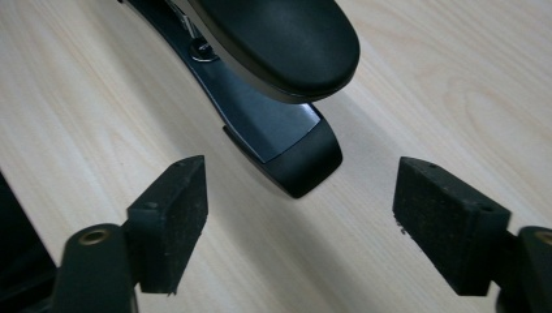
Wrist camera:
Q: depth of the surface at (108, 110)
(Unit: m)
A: Estimated at 0.183 meters.
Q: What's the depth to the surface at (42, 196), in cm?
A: The camera is 16.7 centimeters from the surface at (42, 196).
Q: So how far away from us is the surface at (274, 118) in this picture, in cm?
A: It's 16.2 centimeters away.
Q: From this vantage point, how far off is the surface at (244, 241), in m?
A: Roughly 0.159 meters.
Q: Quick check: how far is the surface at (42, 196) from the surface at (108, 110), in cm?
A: It's about 6.4 centimeters.
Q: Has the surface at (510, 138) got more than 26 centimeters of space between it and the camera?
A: No.
